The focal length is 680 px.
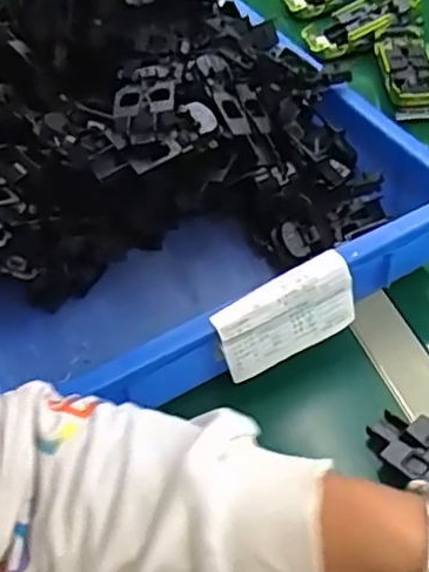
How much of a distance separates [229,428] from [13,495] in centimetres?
10.0

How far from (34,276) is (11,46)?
218mm

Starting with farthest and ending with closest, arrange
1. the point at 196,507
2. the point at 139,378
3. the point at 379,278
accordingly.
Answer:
the point at 379,278 > the point at 139,378 > the point at 196,507

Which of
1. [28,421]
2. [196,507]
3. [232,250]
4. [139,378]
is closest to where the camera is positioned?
[196,507]

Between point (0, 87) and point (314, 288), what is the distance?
349 millimetres

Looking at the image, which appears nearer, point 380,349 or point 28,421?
point 28,421

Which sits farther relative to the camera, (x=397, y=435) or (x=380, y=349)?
(x=380, y=349)

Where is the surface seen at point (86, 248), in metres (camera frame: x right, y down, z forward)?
(-0.095, -0.027, 0.541)

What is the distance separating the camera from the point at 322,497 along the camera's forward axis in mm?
292

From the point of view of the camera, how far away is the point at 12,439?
1.053ft

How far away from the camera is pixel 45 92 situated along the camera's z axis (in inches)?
24.35

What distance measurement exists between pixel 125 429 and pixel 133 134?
25.5 centimetres

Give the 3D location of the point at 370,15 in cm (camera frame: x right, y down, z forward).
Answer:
(17.9, -30.4, 78.6)

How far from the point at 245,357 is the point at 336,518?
18.3 cm

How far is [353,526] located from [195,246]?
13.08 inches

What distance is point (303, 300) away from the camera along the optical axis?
0.454 metres

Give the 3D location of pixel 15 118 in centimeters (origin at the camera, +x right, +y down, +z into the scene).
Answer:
(-16.2, -13.7, 61.2)

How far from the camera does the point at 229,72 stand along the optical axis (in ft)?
1.875

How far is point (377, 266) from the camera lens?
0.501m

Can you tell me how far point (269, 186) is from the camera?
549 mm

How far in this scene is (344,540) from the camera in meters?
0.289

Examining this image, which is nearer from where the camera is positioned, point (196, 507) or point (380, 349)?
point (196, 507)

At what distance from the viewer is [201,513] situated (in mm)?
289
